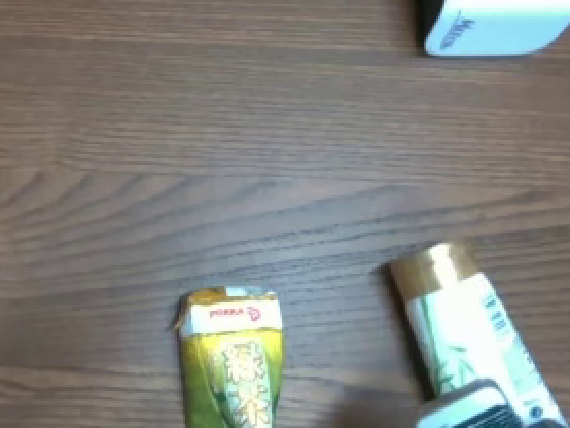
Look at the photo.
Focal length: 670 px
If you measured straight from pixel (x=31, y=105) to pixel (x=461, y=38) with a ruler, what would you get?
Options: 189 millimeters | 278 millimeters
278 millimeters

How far off is pixel (x=54, y=48) from pixel (x=301, y=414)?
Options: 280 millimeters | 551 millimeters | 143 millimeters | 73 millimeters
280 millimeters

I'd like to know the distance between pixel (x=112, y=297) and pixel (x=377, y=313).
Options: 166 millimeters | 325 millimeters | 85 millimeters
166 millimeters

